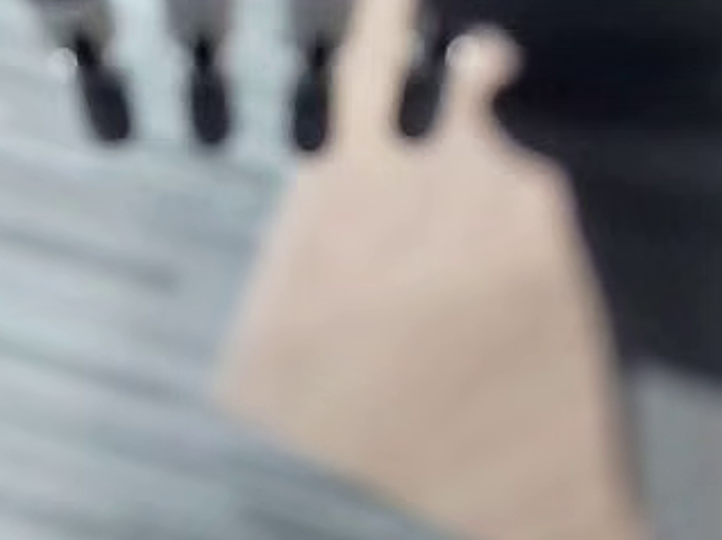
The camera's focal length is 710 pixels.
Q1. Please report the distance between the lens and pixel (x=643, y=445).
A1. It's roughly 11.2 cm from the lens.

Q2. In this picture, how far from the camera is pixel (x=679, y=180)?
A2. Estimated at 7.4 cm.

Q3. What is the range offset of pixel (x=695, y=509) behind pixel (x=609, y=87)?
A3. I'd say 4.5 cm.

Q4. Please tell me the depth of pixel (x=707, y=17) as seen from the camera.
A4. Maybe 6.6 cm.

